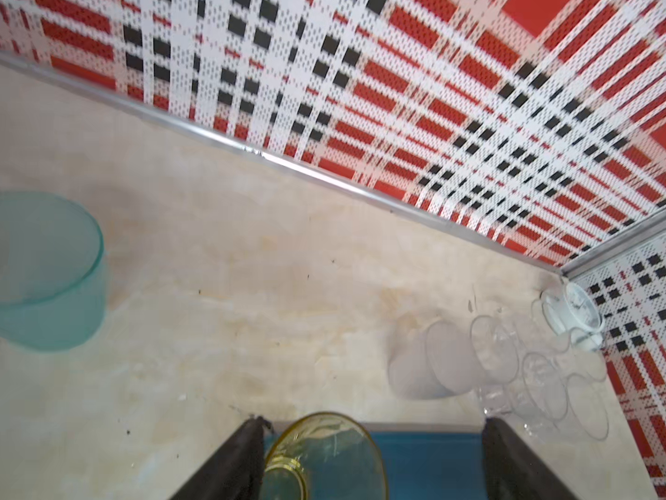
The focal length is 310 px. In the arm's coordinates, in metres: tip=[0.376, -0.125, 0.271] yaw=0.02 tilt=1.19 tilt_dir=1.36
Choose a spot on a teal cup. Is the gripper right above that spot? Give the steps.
Teal cup: at (11, 251)
Where the gripper would land: (225, 489)
Error right in the image ≈ -0.171 m
Error up in the image ≈ 0.102 m
Image right, in the arm's axes = (cos(yaw), sin(yaw)) = (cos(0.02), sin(0.02)) = (1.000, 0.020)
Image up, in the arm's axes = (-sin(yaw), cos(yaw)) = (-0.020, 1.000)
Move = error right × image right + error up × image up = -0.171 × (1.000, 0.020) + 0.102 × (-0.020, 1.000) = (-0.173, 0.099) m
New position = tip + move = (0.376, -0.125) + (-0.173, 0.099) = (0.203, -0.026) m
Length of the move = √((-0.173)² + 0.099²) = 0.199 m
Lined up (within 0.02 m)? 0.199 ≥ 0.02, so no
